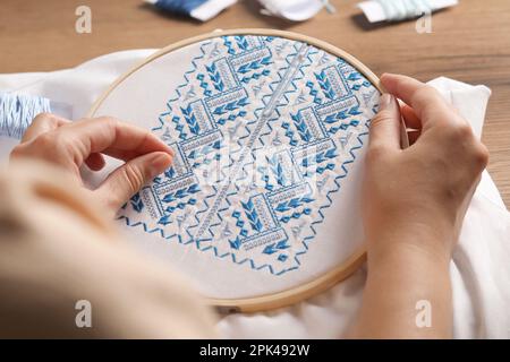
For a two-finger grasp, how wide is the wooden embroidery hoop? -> 7.7 in
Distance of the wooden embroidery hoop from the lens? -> 29.3 in
